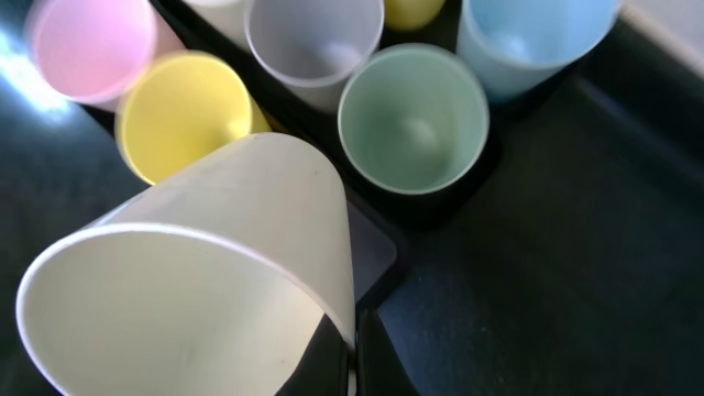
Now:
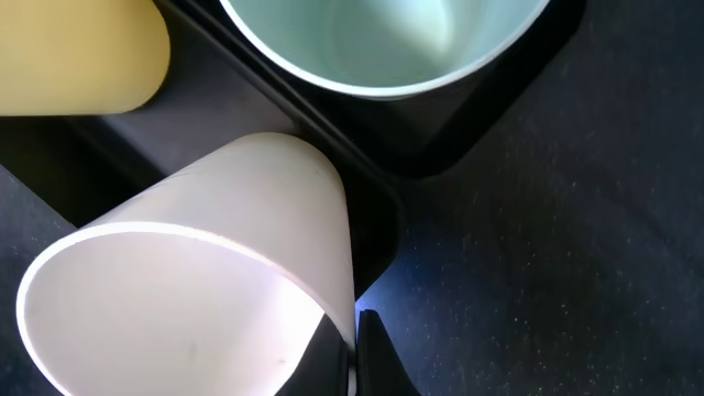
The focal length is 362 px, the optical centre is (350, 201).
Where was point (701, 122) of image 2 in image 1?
[575, 212]
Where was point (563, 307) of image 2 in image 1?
[509, 321]
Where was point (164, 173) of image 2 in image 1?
hidden
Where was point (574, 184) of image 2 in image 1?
[510, 244]
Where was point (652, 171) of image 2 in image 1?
[553, 238]
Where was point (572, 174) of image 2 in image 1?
[508, 238]
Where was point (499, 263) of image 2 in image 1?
[468, 292]
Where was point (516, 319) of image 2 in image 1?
[480, 329]
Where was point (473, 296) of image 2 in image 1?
[453, 313]
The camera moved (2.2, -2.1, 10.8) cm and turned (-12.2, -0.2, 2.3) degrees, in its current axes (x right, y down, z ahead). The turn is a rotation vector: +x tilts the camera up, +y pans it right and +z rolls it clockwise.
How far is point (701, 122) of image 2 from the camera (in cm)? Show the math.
Match in image 1: (575, 212)
Lens distortion: small
With the camera's turn undone = (575, 212) rotated by (12.2, 0.2, -2.3) degrees = (580, 125)
Shift in x = 580 - 701 = -121 px
Pixels from centre = 580 - 350 = 230 px
Depth = (focal length * move right - pixels from centre * move ahead) / shift = (362 * 2.2 - 230 * 10.8) / (-121) = (796.4 - 2484) / (-121) = -1687.6 / (-121) = 13.9 cm
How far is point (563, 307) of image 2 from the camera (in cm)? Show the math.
Match in image 1: (509, 321)
Lens distortion: small
With the camera's turn undone = (509, 321) rotated by (12.2, 0.2, -2.3) degrees = (507, 234)
Shift in y = 234 - 307 = -73 px
Pixels from centre = 234 - 201 = 33 px
Depth = (focal length * move down - pixels from centre * move ahead) / shift = (362 * (-2.1) - 33 * 10.8) / (-73) = (-760.2 - 356.4) / (-73) = -1116.6 / (-73) = 15.3 cm
